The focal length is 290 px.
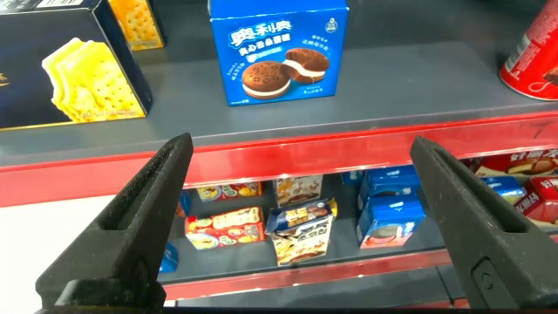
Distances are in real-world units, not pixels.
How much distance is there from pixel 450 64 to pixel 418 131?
0.119m

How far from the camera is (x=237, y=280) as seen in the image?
22.83 inches

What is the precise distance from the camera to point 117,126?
0.271 m

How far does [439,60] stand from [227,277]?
0.516m

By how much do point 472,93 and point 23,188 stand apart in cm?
43.0

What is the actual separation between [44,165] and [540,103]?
1.496 feet

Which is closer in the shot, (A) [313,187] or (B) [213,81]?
(B) [213,81]

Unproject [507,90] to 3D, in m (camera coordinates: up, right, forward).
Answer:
(0.072, 0.237, 0.292)

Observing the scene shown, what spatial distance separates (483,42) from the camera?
1.147 feet

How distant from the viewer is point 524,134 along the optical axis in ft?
0.918

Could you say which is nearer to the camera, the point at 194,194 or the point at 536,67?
the point at 536,67

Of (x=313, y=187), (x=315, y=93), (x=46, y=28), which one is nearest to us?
(x=46, y=28)

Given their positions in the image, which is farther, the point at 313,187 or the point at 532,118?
the point at 313,187

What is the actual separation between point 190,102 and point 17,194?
0.170 metres

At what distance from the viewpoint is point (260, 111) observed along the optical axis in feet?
0.922

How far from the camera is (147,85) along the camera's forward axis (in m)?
0.289

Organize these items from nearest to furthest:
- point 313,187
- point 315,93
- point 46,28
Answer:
point 46,28 → point 315,93 → point 313,187

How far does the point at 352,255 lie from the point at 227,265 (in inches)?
10.29

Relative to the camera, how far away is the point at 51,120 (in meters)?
0.265

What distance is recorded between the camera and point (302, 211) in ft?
1.639

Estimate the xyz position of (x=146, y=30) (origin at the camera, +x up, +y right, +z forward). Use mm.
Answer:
(156, -160, 342)

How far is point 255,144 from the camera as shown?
0.831 feet

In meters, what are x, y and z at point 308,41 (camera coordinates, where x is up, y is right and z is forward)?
(0.102, 0.025, 0.244)
